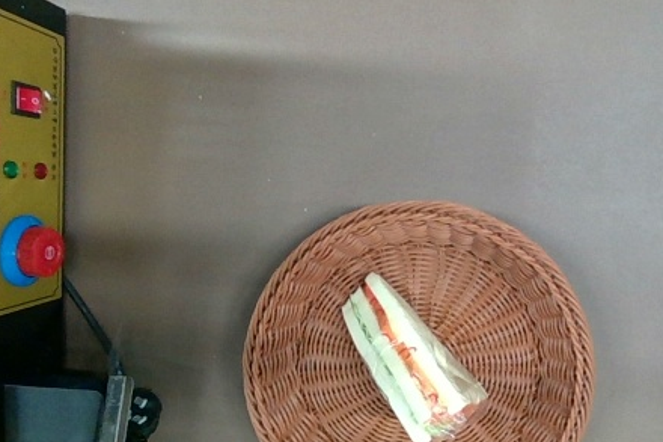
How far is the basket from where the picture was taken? ~530 millimeters.
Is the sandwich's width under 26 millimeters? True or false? False.
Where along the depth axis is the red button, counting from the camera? ~467 millimeters.
